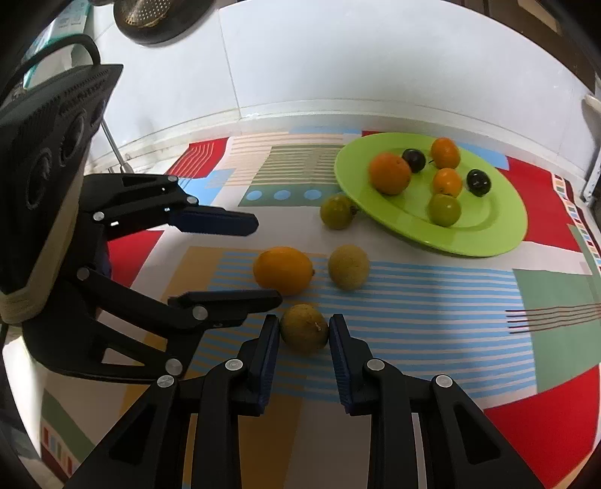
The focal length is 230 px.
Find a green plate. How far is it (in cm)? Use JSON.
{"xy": [499, 233], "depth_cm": 14.8}
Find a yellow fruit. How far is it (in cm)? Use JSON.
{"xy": [348, 266], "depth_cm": 14.0}
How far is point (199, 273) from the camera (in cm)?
17.6
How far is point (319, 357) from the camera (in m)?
0.125
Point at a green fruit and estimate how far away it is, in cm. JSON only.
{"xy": [337, 211], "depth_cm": 17.5}
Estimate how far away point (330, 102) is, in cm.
27.6
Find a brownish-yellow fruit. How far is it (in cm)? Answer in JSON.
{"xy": [303, 328], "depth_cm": 10.9}
